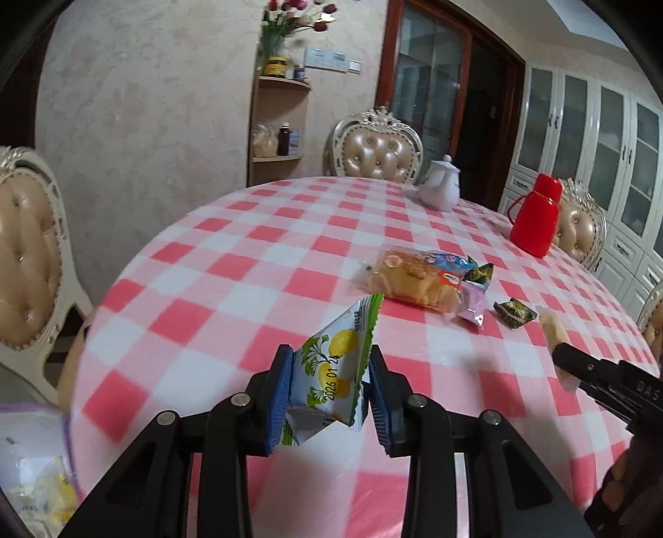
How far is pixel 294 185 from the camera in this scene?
0.68m

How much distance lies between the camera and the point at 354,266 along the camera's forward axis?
34.9cm

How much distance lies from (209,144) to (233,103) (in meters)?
0.18

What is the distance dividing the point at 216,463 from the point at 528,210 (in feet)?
2.52

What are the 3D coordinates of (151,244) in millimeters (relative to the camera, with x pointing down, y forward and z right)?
(-65, 344, -288)

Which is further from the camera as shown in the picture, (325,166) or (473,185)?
(473,185)

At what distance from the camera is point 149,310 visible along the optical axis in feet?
0.75

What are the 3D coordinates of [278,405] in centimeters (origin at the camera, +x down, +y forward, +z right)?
(4.3, 8.2, -1.7)

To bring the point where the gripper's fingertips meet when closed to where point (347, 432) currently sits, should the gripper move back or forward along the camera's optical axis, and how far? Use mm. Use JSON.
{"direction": "forward", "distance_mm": 28}

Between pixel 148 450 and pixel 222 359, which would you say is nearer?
pixel 148 450

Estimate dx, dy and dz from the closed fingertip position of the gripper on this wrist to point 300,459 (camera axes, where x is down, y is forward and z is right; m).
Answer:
(0.080, 0.008, -0.017)

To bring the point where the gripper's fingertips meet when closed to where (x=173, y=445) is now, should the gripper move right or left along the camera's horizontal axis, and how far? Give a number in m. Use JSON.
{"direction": "left", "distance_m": 0.042}

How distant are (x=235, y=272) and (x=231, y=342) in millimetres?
116

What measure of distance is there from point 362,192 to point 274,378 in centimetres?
68.6

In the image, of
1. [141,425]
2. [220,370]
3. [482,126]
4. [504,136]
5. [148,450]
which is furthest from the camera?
[482,126]

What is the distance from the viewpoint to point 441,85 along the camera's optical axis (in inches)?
50.95

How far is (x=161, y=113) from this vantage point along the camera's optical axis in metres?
0.63

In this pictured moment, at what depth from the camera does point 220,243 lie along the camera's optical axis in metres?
0.36

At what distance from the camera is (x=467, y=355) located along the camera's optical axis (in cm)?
22.8

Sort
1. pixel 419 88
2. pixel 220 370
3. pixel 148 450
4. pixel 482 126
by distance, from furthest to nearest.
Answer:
pixel 482 126 > pixel 419 88 > pixel 220 370 > pixel 148 450

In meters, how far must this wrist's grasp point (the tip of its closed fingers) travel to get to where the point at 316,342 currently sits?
0.02

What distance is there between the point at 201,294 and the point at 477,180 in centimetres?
265.9

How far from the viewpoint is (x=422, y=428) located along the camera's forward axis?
2.41 inches

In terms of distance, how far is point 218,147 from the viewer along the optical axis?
79.2 centimetres

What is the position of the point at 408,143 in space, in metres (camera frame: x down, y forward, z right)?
(-0.786, 1.221, 0.455)

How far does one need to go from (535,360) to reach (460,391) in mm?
135

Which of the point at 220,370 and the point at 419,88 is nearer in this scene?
the point at 220,370
